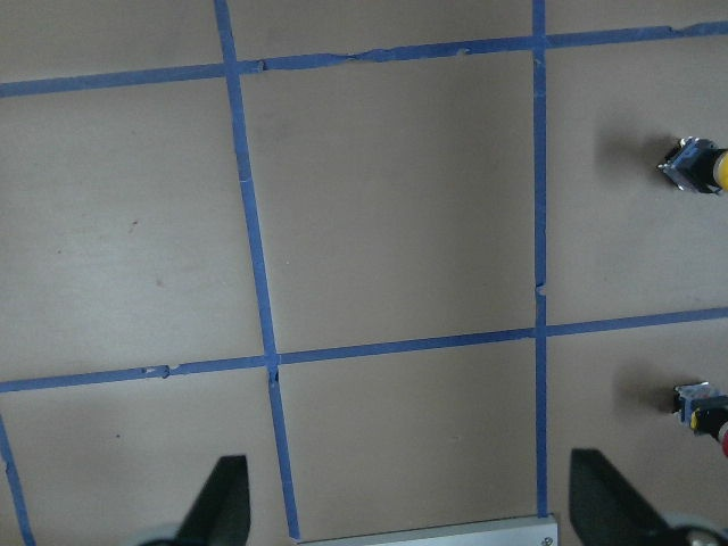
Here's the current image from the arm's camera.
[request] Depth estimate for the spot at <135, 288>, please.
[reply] 44.1 centimeters.
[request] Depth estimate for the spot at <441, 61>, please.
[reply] 41.0 centimeters.
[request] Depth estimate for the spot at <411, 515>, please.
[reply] 50.9 centimeters.
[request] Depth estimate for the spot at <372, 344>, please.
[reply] 46.4 centimeters.
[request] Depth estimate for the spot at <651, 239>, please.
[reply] 45.3 centimeters.
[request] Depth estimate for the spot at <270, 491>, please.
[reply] 49.5 centimeters.
